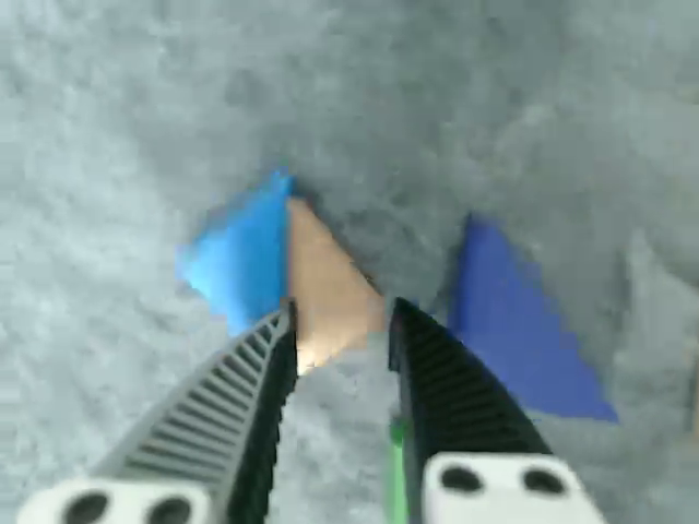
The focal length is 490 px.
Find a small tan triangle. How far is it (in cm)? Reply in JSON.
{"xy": [341, 308], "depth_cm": 11.5}
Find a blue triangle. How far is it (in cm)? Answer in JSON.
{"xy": [504, 317], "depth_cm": 12.1}
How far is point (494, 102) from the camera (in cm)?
10.8
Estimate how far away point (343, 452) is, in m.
0.141
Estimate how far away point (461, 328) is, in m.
0.121
